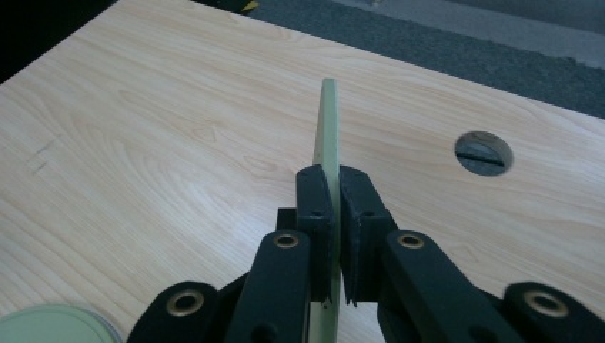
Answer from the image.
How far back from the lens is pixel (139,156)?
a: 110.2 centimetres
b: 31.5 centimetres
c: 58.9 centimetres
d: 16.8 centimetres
b

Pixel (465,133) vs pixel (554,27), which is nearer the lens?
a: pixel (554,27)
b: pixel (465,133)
b

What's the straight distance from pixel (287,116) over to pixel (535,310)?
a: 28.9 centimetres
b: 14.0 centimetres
a

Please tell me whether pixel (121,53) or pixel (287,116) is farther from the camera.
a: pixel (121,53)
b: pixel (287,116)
a

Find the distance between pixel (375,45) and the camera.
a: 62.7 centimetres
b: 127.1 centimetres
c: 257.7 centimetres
b

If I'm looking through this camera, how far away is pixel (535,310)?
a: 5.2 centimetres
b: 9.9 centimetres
a

